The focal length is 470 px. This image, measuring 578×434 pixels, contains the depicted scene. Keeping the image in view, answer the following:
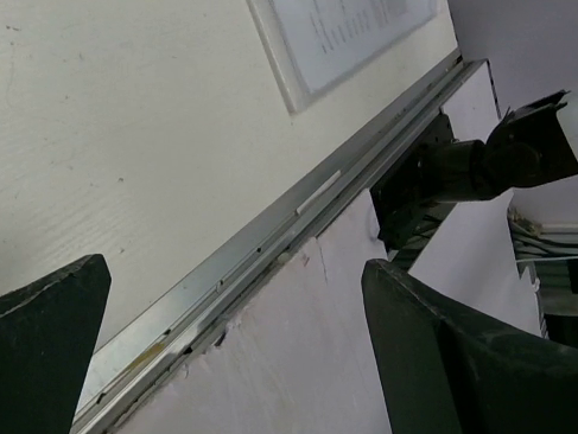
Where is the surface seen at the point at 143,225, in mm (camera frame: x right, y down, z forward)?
(-82, 5, 255)

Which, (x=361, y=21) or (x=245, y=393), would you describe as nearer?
(x=245, y=393)

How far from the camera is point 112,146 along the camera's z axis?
0.241 meters

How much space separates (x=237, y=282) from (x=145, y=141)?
0.113m

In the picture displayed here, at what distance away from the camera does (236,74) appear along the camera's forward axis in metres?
0.315

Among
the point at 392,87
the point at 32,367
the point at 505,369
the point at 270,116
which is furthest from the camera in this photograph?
the point at 392,87

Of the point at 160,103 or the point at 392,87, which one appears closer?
the point at 160,103

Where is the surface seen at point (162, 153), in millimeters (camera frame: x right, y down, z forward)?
(-74, -37, 266)

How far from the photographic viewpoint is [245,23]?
323mm

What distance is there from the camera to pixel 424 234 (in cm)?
54.6

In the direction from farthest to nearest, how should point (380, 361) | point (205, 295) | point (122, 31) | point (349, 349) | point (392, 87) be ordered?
point (392, 87)
point (349, 349)
point (205, 295)
point (122, 31)
point (380, 361)

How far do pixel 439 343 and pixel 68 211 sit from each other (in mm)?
192

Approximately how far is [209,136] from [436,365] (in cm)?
23.1

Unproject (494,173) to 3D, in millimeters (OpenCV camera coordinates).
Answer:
(187, -40, 441)

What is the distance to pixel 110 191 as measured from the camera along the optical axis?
0.241 meters

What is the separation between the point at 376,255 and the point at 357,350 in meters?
0.089

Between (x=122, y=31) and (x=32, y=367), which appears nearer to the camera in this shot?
(x=32, y=367)

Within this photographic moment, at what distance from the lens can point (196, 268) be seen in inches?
11.22

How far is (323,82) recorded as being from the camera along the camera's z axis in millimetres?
393

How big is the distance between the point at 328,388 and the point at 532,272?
637 mm

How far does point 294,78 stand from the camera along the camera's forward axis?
364 millimetres

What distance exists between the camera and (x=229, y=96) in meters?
0.309

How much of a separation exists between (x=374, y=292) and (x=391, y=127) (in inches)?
14.83
